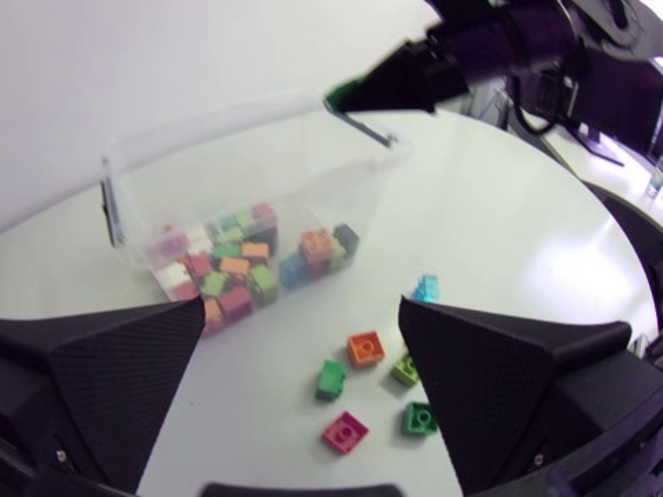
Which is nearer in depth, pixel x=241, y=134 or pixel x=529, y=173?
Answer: pixel x=241, y=134
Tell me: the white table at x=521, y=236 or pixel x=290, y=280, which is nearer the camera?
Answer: pixel x=290, y=280
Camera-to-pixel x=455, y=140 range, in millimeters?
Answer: roughly 732 millimetres
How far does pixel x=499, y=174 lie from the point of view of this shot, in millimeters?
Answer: roughly 644 millimetres
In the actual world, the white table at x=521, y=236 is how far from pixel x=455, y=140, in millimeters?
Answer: roughly 346 millimetres
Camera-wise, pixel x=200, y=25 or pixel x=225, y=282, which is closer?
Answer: pixel x=225, y=282
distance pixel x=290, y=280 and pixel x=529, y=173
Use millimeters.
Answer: roughly 691 millimetres
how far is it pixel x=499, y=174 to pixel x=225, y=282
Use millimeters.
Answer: roughly 646 millimetres
